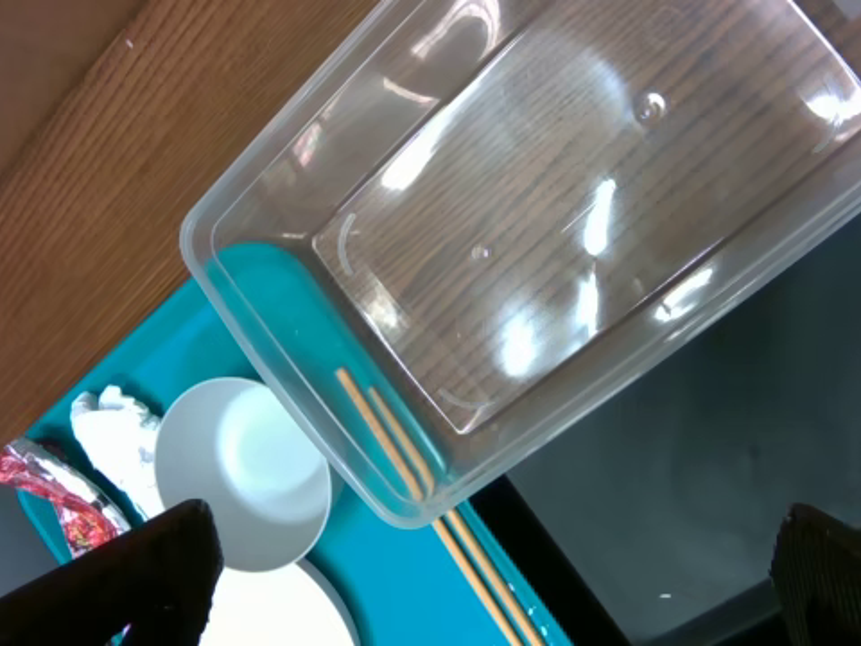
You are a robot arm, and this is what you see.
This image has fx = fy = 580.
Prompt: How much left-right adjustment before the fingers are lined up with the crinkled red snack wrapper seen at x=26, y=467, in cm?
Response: Left: 32.0 cm.

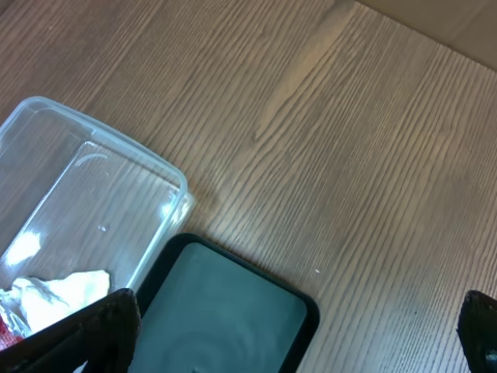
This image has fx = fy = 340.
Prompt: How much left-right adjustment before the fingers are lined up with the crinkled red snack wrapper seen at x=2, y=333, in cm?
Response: Left: 31.2 cm.

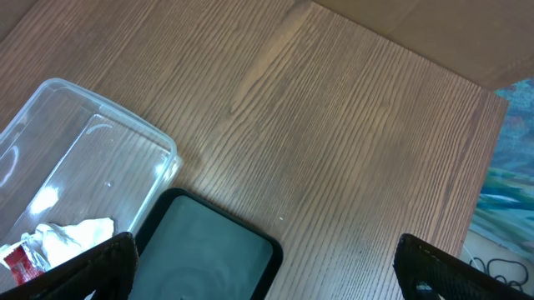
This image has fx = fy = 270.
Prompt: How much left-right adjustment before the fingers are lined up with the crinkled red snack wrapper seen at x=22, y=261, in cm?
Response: Left: 32.7 cm.

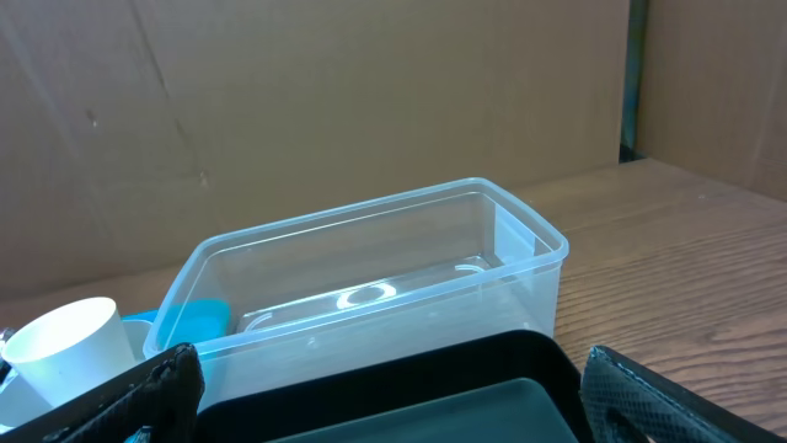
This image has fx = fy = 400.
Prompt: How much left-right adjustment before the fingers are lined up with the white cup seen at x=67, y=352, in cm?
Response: Left: 23.9 cm.

